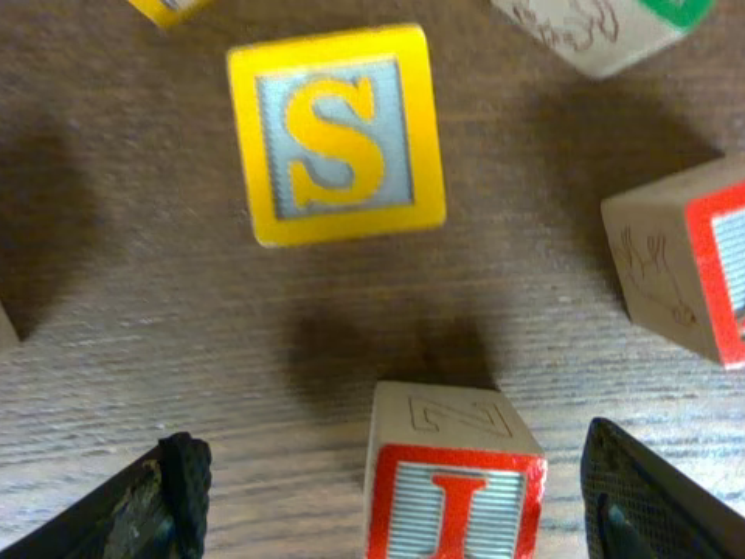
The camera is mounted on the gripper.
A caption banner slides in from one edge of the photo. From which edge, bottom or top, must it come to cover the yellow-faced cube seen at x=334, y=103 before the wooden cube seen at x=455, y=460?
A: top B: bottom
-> A: top
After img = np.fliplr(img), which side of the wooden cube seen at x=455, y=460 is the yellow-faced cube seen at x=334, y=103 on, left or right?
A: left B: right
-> B: right
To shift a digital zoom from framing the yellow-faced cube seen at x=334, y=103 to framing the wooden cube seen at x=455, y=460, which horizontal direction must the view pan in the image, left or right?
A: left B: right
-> B: right
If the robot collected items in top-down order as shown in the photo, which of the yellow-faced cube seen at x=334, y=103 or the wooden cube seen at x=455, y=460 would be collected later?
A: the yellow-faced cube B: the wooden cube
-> B: the wooden cube
